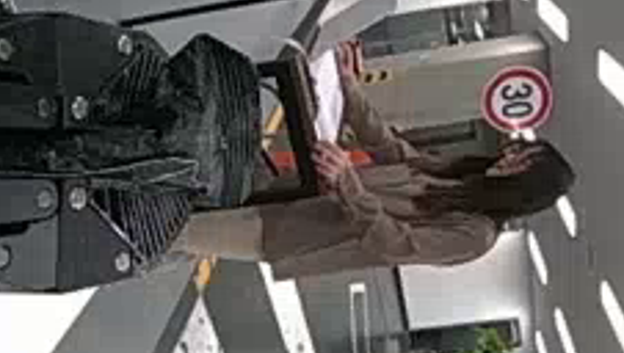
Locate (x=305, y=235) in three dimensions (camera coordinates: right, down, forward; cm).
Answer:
(-1.3, 15.6, 162.0)

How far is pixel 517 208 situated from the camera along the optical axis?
174.5cm

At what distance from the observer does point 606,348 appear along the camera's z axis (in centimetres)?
613.4

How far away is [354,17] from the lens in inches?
63.19

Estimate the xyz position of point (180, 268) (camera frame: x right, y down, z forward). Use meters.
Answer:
(-0.584, 0.416, 2.837)

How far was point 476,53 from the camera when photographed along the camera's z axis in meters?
6.533

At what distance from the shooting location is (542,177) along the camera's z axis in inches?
68.03

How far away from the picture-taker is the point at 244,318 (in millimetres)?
3498

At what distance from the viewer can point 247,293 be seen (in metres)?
3.620

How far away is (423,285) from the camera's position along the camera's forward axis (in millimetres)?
10913

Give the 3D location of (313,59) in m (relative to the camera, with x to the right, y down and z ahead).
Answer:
(0.007, -0.282, 1.432)

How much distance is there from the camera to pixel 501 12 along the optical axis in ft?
27.697
